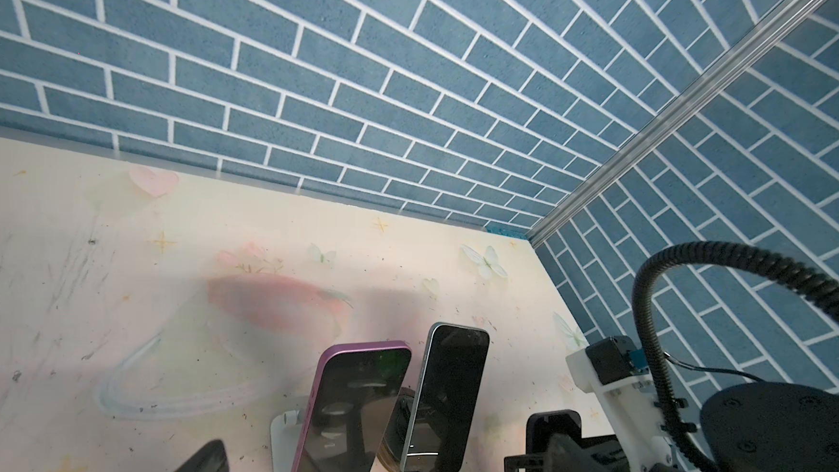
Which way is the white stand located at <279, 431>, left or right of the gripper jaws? Left
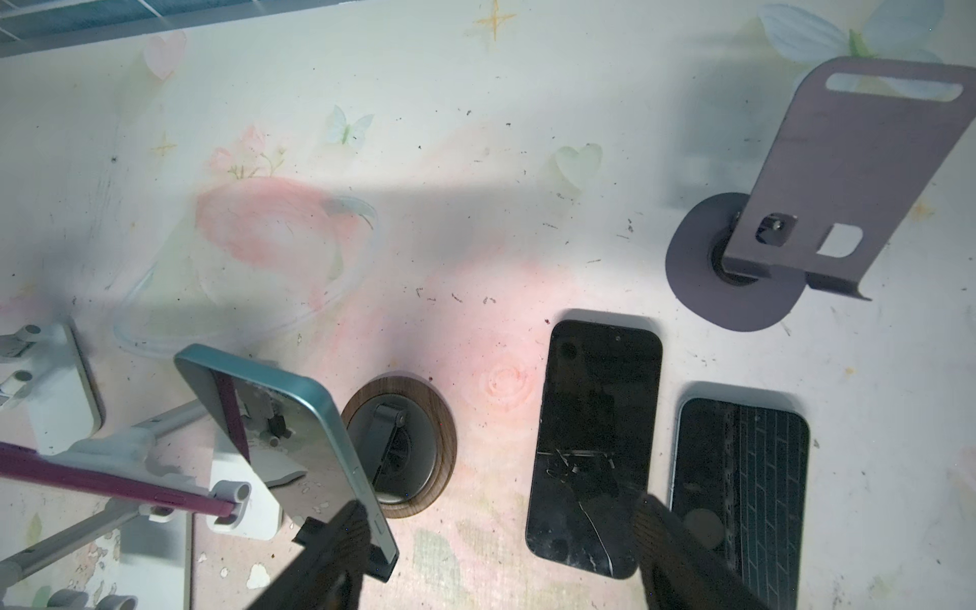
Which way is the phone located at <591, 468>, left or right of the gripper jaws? Right
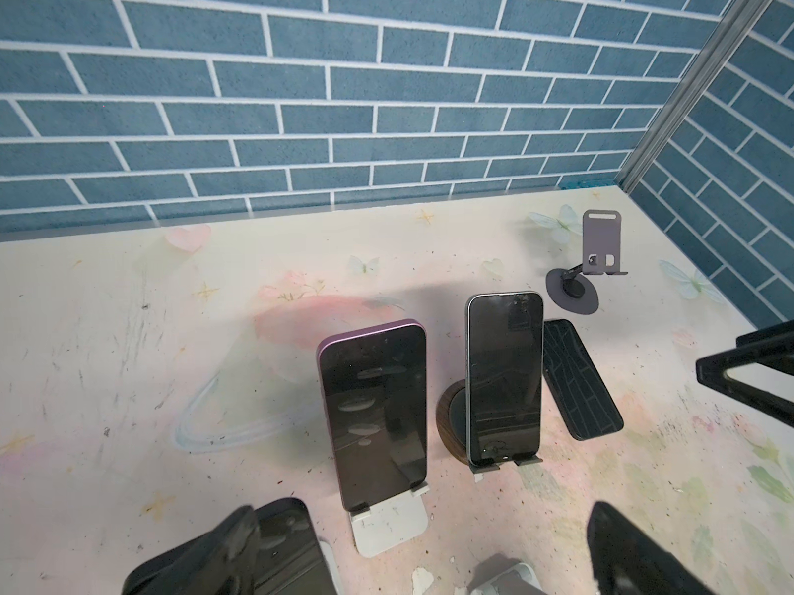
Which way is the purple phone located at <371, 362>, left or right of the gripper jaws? Left
